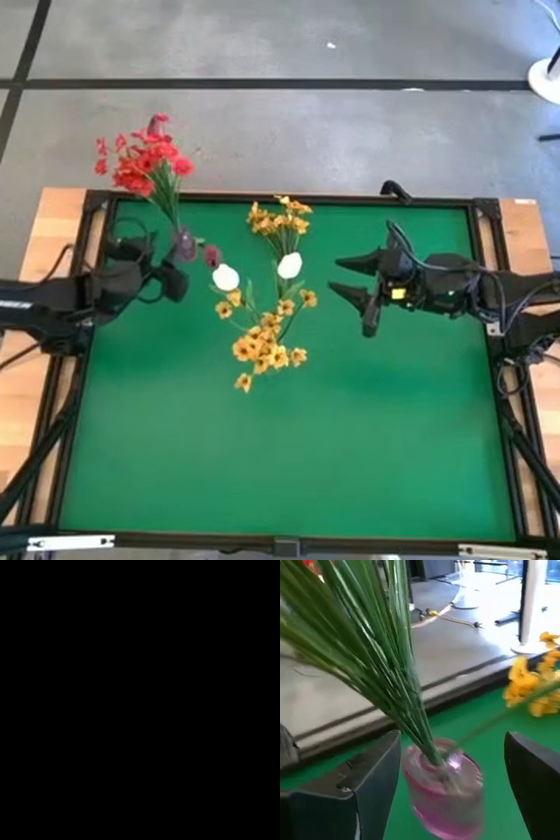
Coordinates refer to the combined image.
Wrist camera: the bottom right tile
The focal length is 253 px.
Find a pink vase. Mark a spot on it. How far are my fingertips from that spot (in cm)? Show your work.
Where the fingertips would meet: at (449, 746), depth ≈ 11.0 cm
Pink vase: at (443, 786), depth ≈ 15.5 cm
Forward = object depth - fingertip depth = 15.5 - 11.0 = 4.5 cm
Right of the fingertips ≈ 0.1 cm
Down from the fingertips ≈ 3.3 cm
Total distance = √(forward² + right² + down²) = √(4.5² + 0.1² + 3.3²) = 5.6 cm
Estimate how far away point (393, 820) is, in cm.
23.7
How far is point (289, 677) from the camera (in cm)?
246.0
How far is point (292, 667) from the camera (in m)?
2.657
